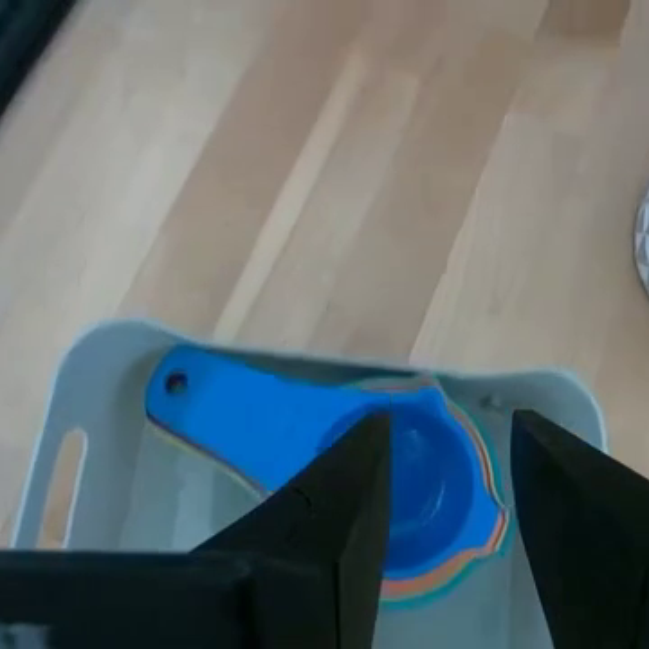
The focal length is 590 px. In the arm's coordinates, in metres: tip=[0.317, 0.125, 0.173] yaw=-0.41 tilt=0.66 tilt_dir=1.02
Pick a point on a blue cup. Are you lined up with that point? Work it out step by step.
Blue cup: pixel (431, 478)
Going straight down, the gripper lands at: (375, 479)
Gap right in the image ~ 0.016 m
Gap up in the image ~ -0.003 m
Image right, in the arm's axes = (cos(yaw), sin(yaw)) = (cos(-0.41), sin(-0.41)) = (0.917, -0.399)
Image up, in the arm's axes = (-sin(yaw), cos(yaw)) = (0.399, 0.917)
Move = gap right * image right + gap up * image up = 0.016 * (0.917, -0.399) + (-0.003) * (0.399, 0.917) = (0.013, -0.009) m
Target = tip + move = (0.317, 0.125) + (0.013, -0.009) = (0.330, 0.116) m
Length of the move = sqrt(0.013**2 + (-0.009)**2) = 0.016 m
Lined up (within 0.02 m)? 0.016 < 0.02, so yes
